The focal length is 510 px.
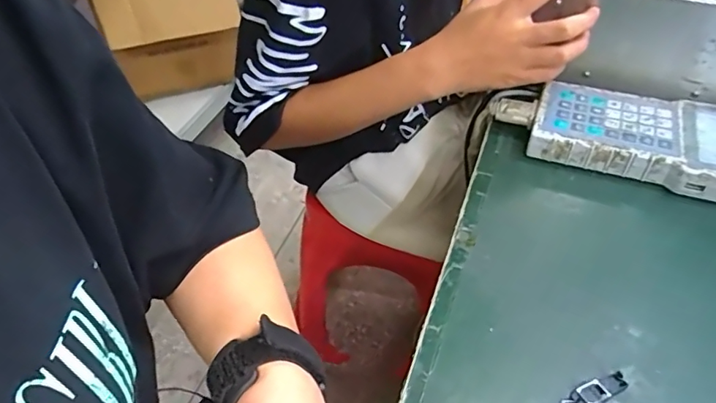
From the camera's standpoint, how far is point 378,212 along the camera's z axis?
71.8cm

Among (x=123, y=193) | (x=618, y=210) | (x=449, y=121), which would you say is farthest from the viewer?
(x=449, y=121)

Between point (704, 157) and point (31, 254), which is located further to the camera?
point (704, 157)

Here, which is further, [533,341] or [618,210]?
[618,210]

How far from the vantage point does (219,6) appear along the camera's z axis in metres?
1.243

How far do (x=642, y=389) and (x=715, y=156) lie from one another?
22.5 centimetres

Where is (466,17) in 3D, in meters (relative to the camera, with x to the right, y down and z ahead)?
(0.104, -0.175, 0.492)

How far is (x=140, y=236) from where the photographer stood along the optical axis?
27.6cm

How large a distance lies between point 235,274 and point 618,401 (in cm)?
24.9

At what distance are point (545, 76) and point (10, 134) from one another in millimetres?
428

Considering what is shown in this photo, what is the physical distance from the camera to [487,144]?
1.594ft

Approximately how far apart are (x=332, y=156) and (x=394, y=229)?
138 millimetres

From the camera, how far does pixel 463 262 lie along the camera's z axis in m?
0.391

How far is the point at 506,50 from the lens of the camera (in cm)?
46.3

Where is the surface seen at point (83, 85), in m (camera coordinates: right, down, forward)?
(-0.123, -0.052, 0.234)

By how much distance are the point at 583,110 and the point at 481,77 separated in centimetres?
9.9

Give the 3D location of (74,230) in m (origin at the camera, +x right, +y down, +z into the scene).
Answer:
(-0.128, 0.013, 0.232)

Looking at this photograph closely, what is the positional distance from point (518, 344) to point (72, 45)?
30.6cm

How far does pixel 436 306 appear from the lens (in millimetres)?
363

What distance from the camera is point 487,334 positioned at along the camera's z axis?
13.58 inches

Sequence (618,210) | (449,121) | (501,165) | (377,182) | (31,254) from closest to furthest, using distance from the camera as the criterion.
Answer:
(31,254) → (618,210) → (501,165) → (377,182) → (449,121)

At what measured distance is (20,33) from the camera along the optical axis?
0.716ft

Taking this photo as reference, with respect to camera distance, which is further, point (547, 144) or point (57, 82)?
point (547, 144)
